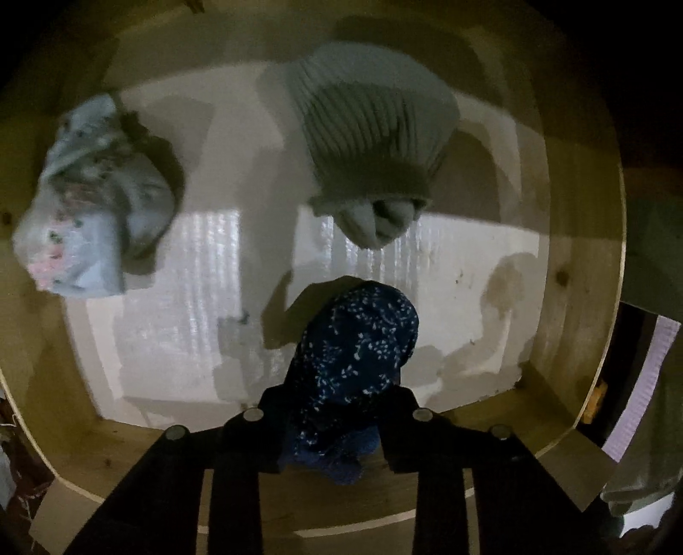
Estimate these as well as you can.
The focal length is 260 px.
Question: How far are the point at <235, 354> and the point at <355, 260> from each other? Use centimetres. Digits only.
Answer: 7.7

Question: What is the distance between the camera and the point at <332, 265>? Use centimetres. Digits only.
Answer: 12.4

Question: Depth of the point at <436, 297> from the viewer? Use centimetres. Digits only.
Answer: 13.8

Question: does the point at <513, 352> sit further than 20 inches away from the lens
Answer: nope

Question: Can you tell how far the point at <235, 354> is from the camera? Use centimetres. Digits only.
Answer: 12.5

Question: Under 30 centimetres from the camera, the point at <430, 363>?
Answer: yep

